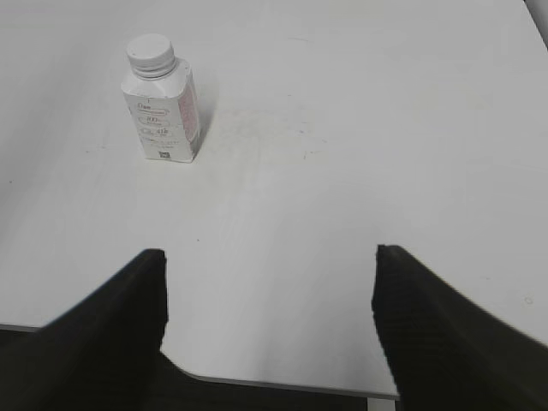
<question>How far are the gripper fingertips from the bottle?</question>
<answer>0.304 m</answer>
